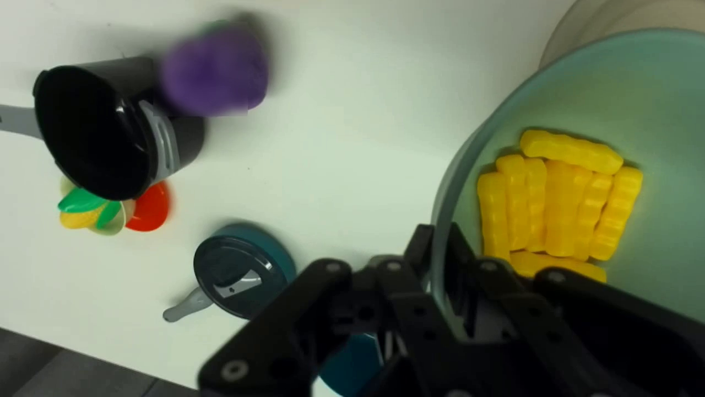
distance from camera to the bowl at column 655, row 99 (inches) = 7
pixel column 511, row 22 depth from viewpoint (inches) = 11
pixel column 39, row 380–the bowl at column 655, row 99 distance (inches) = 46
camera distance difference pixel column 39, row 380 vs pixel column 343, row 299 (inches) = 30
range to pixel column 530, row 17 (inches) = 11
real distance pixel column 241, row 169 to pixel column 343, row 299 (inches) = 13
real distance pixel column 511, row 22 to pixel column 331, row 19 (inches) = 5
